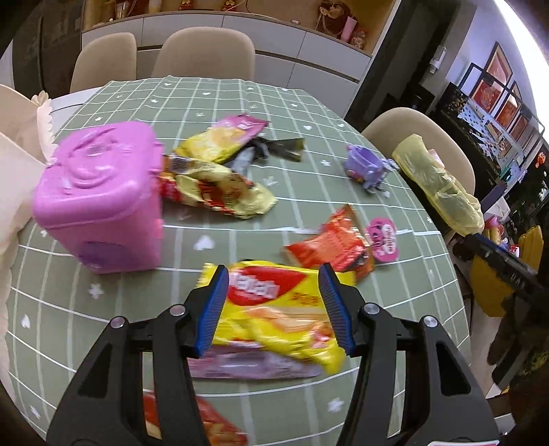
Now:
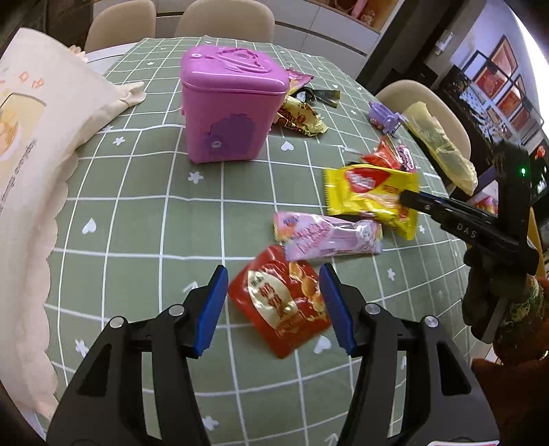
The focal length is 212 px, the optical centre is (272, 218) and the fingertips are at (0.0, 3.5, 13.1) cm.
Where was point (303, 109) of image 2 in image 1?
[235, 182]
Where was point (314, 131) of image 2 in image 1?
[250, 212]
